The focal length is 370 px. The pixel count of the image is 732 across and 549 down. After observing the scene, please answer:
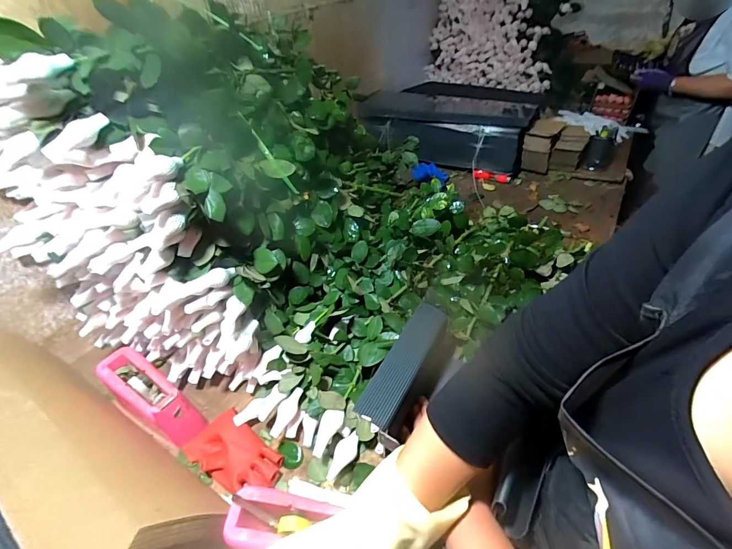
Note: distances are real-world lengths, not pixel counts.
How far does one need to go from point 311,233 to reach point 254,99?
25.6cm

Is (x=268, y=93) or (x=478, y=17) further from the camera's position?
(x=478, y=17)

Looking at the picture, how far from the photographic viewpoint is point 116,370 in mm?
659

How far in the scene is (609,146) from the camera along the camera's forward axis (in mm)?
1234

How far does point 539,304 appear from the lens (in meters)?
0.321

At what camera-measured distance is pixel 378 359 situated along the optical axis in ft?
2.052

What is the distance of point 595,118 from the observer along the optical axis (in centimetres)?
156.7

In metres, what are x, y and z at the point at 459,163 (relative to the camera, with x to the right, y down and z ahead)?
(0.325, -0.384, 1.278)

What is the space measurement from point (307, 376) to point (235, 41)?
598mm

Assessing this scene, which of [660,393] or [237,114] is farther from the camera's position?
[237,114]

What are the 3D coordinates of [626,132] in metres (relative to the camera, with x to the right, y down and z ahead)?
(1.129, -0.614, 1.589)

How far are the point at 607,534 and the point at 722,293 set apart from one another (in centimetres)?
15.9

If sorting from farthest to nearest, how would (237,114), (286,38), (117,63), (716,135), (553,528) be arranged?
(716,135) > (286,38) > (237,114) > (117,63) > (553,528)

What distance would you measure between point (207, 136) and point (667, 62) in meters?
1.784

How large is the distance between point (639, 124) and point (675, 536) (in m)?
1.952

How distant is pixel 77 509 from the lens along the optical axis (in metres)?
0.389

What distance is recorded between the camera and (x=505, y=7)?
1648 millimetres

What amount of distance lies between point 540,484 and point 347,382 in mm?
327

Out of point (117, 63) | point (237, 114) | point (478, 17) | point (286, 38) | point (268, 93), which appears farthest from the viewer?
point (478, 17)

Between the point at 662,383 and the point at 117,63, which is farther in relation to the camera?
the point at 117,63

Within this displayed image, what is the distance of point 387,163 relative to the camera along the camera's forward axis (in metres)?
1.006

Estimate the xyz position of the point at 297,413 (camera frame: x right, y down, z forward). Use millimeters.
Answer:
(-115, 234, 617)

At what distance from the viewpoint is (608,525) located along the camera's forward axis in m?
0.225
